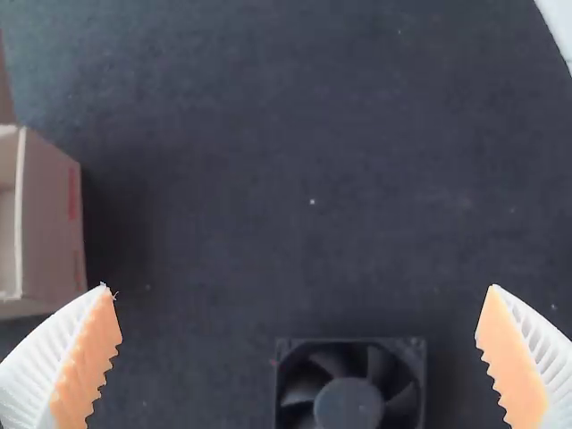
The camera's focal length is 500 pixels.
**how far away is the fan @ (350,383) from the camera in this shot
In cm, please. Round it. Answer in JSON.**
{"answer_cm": 28}

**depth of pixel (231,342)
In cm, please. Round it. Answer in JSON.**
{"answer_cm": 33}

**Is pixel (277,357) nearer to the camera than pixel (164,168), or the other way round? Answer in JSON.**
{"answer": "pixel (277,357)"}

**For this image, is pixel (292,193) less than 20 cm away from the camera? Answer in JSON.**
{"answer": false}

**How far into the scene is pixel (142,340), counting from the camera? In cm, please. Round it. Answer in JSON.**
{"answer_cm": 34}

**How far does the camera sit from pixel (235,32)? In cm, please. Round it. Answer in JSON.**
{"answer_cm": 40}

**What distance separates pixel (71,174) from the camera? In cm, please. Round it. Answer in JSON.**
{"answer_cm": 36}

